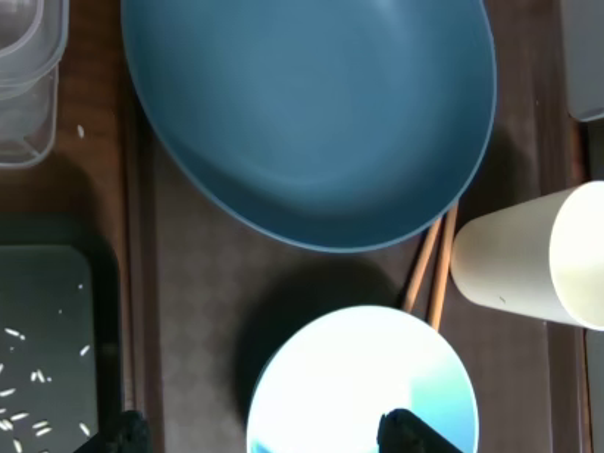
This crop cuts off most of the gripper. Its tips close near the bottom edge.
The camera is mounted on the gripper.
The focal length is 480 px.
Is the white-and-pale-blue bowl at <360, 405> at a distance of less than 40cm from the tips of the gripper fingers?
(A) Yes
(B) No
A

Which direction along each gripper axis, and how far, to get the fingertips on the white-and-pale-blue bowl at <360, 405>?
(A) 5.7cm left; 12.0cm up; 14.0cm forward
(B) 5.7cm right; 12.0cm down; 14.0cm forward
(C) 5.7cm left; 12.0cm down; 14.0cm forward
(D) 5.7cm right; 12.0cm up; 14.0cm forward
B

